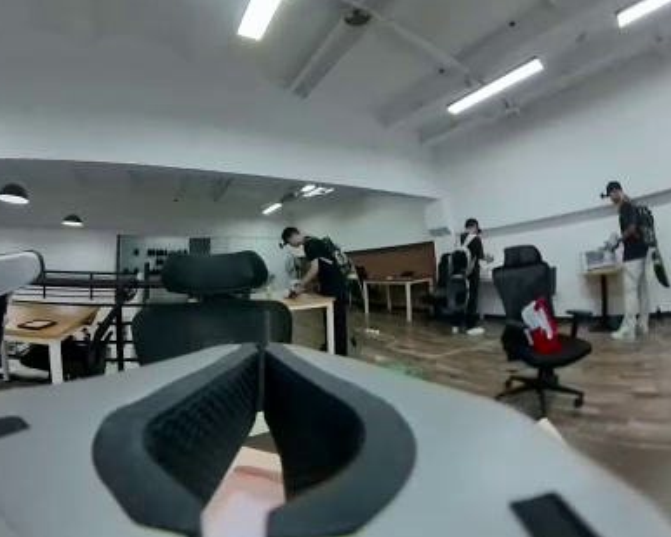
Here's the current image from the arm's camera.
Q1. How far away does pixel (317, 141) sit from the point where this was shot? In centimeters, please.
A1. Approximately 314 centimeters

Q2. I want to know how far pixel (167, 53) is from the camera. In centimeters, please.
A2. Approximately 194 centimeters

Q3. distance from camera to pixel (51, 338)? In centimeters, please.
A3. Approximately 88 centimeters

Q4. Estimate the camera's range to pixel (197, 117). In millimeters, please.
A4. Approximately 2230 millimeters

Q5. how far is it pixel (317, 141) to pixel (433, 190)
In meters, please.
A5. Approximately 2.37 meters

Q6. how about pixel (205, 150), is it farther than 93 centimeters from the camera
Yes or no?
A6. Yes

